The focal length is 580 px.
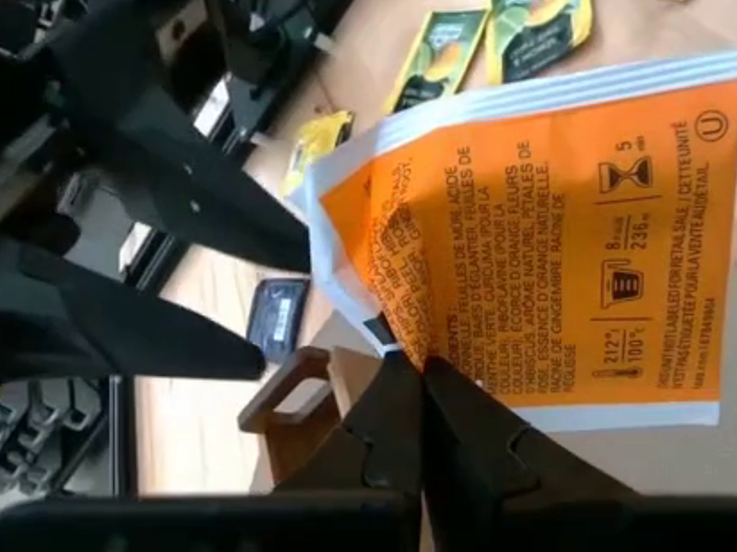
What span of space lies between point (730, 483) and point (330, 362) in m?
0.176

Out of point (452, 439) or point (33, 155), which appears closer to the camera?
point (452, 439)

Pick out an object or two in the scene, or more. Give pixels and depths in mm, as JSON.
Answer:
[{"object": "orange tea packet", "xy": [558, 246], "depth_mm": 98}]

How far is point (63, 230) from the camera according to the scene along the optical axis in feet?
0.569

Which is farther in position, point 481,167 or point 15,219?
point 15,219

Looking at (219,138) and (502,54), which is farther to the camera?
(219,138)

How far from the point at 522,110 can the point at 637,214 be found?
25 millimetres

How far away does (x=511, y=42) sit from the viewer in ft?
1.078

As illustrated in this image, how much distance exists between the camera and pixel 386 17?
447 millimetres

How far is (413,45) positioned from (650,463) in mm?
305

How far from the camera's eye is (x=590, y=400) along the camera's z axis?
0.351 ft

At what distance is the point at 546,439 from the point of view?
7.1cm

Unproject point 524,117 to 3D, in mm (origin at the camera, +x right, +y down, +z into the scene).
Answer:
(24, -25, 92)

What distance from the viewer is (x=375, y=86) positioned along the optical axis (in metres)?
0.431

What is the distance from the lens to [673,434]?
21.1 centimetres

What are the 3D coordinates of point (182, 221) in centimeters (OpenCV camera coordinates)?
(-4.9, -1.4, 15.2)

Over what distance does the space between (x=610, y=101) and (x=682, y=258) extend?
29 millimetres

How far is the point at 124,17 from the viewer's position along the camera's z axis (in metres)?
0.140
